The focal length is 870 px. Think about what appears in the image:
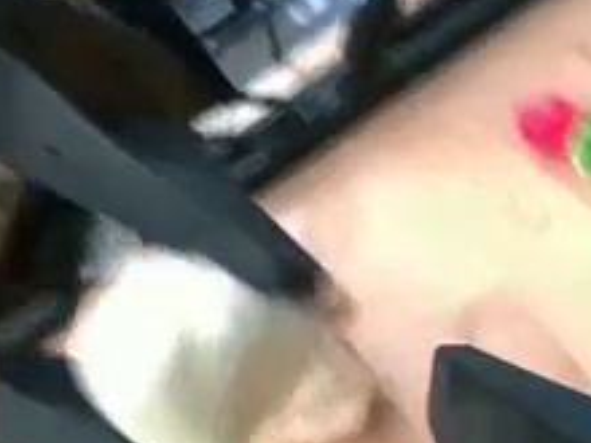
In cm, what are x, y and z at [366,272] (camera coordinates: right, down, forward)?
(3.3, 2.6, 45.2)

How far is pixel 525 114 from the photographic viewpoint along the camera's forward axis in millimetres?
437

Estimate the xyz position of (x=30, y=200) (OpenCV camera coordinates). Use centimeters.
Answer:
(-5.5, -0.4, 17.4)

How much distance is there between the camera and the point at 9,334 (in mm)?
177

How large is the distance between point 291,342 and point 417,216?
34.9cm

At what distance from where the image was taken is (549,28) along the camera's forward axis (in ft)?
1.762

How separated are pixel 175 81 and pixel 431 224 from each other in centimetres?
29.2

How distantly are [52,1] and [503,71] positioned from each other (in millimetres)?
413

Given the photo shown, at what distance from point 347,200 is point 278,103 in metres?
0.124

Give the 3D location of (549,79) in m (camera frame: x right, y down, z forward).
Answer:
(0.132, -0.076, 0.493)

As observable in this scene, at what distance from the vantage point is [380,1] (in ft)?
1.763

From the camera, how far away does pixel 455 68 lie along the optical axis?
56.1 cm

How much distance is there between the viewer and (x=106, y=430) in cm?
12.6

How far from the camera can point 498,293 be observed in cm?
38.8

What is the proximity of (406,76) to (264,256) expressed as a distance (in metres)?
0.469

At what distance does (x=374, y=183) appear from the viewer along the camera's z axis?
511 mm

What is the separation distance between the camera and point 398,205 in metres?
0.482

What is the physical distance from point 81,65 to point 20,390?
0.060 m
